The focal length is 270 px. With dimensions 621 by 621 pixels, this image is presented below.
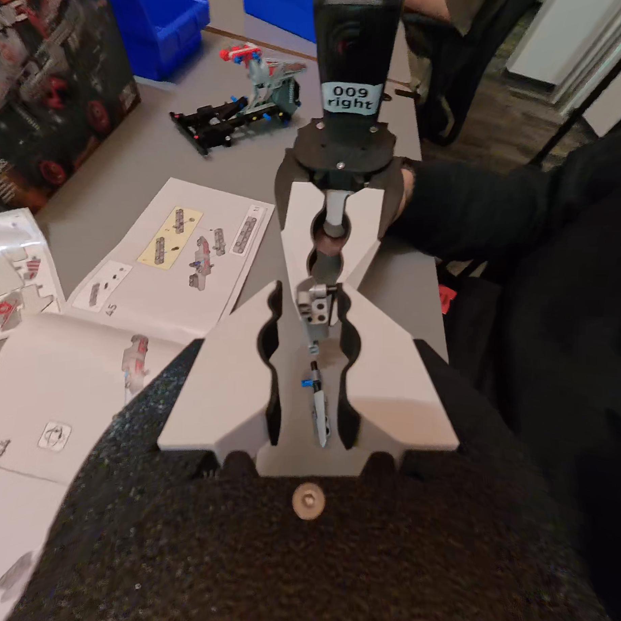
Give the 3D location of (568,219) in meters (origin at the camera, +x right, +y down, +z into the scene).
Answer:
(0.278, -0.098, 0.294)

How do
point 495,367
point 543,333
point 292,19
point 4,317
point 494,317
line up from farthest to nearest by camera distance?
point 292,19
point 494,317
point 495,367
point 543,333
point 4,317

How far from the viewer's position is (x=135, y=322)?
22.7cm

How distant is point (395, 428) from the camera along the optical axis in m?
0.066

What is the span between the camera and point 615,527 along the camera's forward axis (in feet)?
0.586

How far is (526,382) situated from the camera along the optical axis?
24.2 cm

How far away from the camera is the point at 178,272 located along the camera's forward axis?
261 millimetres

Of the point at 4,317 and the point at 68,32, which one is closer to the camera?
the point at 4,317

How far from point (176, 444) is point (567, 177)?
1.384 feet

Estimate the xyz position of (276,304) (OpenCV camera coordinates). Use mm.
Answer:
(-14, -3, 115)

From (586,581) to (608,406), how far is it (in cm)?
12.4

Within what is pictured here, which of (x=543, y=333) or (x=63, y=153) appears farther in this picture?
(x=63, y=153)

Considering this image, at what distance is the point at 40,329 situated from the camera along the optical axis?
0.193m

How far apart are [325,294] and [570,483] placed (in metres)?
0.235

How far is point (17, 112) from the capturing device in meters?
0.234

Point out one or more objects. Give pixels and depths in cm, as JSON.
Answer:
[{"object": "dark printed Lego box", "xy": [52, 86], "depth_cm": 26.0}, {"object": "smooth grey tabletop", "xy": [151, 153], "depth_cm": 34.0}]

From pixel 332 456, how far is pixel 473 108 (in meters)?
3.280

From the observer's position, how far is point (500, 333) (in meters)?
0.288
